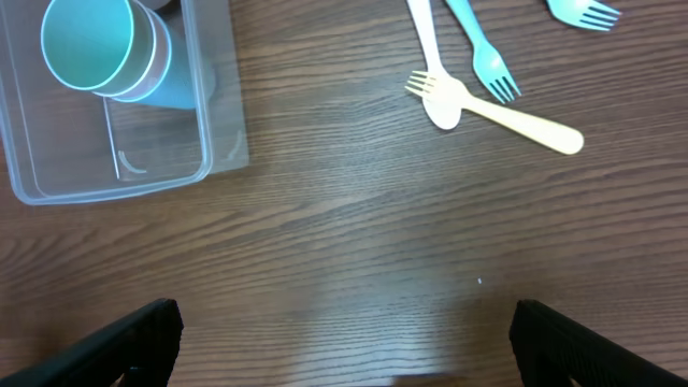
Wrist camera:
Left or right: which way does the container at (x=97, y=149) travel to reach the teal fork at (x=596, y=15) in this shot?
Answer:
right
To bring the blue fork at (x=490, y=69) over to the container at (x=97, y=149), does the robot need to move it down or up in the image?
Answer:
down
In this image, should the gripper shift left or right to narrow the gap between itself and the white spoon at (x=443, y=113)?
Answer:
right
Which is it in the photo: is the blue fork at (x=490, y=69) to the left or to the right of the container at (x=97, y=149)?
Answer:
right
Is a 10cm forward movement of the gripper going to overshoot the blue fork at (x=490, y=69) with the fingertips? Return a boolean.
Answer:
false
